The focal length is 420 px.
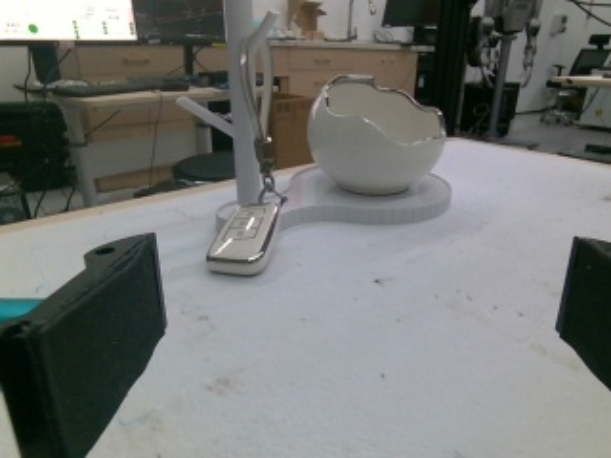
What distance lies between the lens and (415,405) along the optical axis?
0.180m

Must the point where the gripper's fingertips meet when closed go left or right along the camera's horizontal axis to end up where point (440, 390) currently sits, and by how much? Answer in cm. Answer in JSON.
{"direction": "right", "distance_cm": 4.8}

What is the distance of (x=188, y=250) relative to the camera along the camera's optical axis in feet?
1.050

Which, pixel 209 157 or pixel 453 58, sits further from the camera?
pixel 453 58

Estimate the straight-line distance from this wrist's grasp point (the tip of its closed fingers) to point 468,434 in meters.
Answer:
0.106

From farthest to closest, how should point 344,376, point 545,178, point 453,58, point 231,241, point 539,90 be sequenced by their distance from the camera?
point 539,90 → point 453,58 → point 545,178 → point 231,241 → point 344,376

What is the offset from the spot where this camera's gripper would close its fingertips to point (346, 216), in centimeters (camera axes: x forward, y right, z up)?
(26.0, 2.4, 1.9)

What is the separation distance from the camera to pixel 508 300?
257 mm

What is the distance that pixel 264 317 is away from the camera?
0.788 ft

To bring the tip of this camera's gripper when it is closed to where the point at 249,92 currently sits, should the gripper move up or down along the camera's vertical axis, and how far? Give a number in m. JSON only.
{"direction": "up", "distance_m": 0.110}

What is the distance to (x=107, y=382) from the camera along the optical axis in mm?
68

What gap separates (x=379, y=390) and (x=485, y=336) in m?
0.076

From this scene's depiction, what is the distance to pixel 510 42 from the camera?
325.9 cm

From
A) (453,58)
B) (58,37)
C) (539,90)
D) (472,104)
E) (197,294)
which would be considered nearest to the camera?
(197,294)

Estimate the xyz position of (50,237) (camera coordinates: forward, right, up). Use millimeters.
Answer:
(340, -206, -7)

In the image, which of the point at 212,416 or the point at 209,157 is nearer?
the point at 212,416

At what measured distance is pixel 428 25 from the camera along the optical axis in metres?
3.346

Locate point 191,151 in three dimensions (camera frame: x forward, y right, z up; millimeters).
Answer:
(2058, -558, 381)

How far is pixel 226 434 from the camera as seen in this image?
166 millimetres

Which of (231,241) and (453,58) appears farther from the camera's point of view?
(453,58)

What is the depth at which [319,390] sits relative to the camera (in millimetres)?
188

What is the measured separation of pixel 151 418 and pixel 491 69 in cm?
417.1

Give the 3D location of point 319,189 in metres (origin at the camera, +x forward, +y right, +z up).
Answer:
(0.421, 0.015, 0.040)

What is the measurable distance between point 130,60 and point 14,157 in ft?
2.571

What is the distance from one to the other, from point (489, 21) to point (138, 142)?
2.865 meters

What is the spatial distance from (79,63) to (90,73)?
65 millimetres

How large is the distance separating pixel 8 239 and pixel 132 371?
0.328 m
